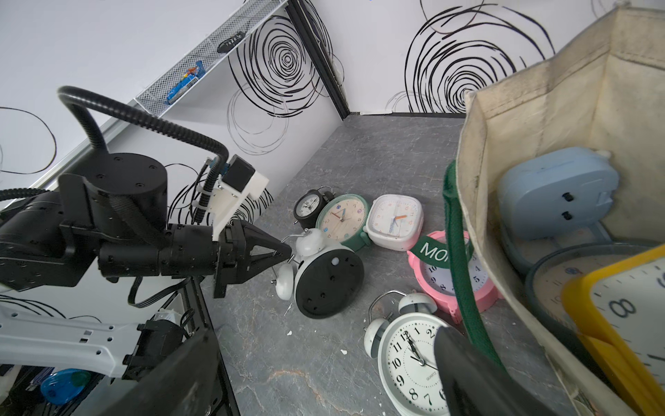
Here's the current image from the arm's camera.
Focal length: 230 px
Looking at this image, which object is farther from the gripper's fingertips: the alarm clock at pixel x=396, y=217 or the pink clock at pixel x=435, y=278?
the alarm clock
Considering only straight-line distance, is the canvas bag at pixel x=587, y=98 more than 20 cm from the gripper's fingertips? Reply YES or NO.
YES
